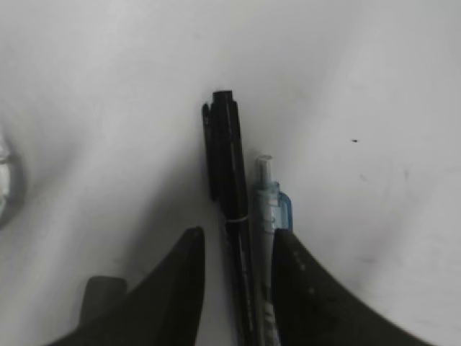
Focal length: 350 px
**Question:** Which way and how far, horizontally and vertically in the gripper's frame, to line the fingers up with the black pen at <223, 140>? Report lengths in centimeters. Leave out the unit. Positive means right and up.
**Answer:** [-0.5, 3.6]

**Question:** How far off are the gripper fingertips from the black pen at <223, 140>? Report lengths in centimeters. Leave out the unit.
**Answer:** 4.4

